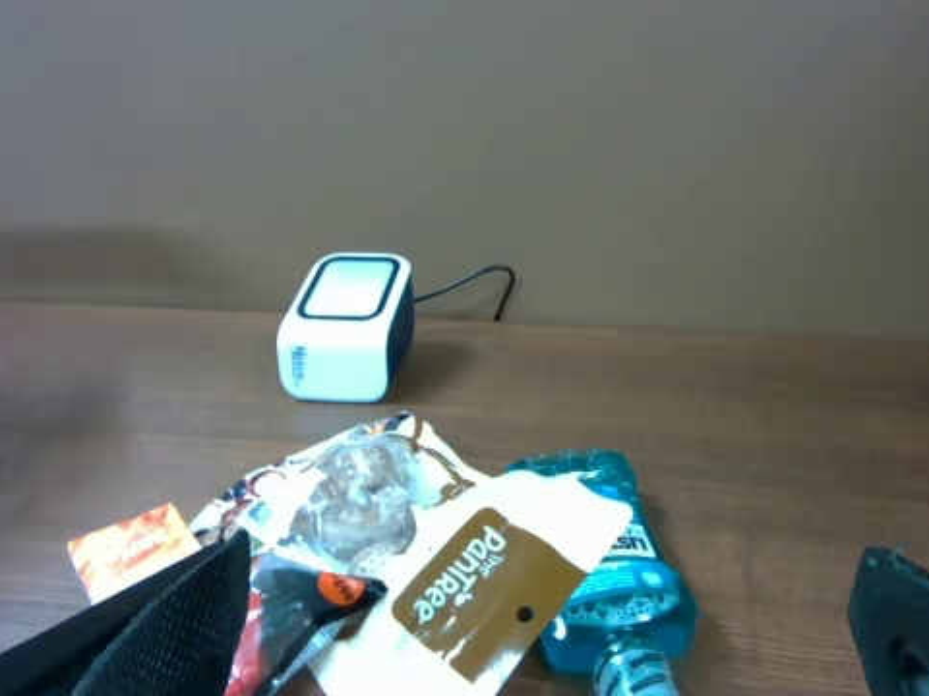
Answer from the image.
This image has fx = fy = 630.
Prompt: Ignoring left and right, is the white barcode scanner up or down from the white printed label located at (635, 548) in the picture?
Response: up

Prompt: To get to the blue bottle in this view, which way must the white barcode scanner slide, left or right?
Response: right

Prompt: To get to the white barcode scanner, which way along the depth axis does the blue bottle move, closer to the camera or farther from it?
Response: farther

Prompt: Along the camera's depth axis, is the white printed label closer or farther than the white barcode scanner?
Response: closer

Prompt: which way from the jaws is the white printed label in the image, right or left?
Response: right

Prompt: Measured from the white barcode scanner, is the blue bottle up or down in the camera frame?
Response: down

